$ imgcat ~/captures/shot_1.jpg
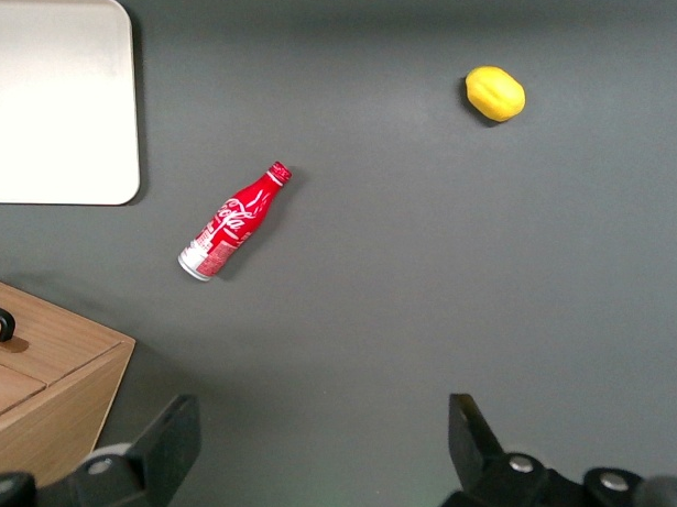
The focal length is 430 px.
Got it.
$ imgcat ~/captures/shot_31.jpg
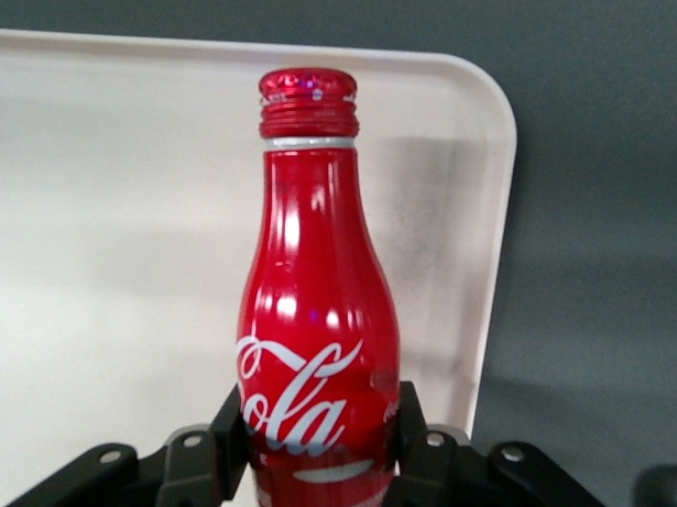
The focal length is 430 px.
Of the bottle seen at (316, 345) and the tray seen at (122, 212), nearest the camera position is the bottle.
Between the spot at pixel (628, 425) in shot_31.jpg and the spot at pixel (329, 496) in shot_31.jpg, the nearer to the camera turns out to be the spot at pixel (329, 496) in shot_31.jpg.
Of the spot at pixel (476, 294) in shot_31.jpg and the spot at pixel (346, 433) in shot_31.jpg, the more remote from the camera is the spot at pixel (476, 294) in shot_31.jpg.
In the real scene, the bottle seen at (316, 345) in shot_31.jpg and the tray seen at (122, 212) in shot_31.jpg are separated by 6.5 inches, point to point.
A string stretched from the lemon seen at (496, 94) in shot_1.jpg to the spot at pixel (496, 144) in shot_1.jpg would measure 2.8 inches.
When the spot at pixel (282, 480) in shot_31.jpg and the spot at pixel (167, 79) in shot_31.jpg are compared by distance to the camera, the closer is the spot at pixel (282, 480) in shot_31.jpg.
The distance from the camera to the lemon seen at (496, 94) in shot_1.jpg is 21.1 inches.
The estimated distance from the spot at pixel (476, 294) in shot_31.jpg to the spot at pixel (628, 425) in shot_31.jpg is 3.5 inches.
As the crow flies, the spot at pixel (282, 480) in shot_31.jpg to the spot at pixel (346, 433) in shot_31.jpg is 0.9 inches.
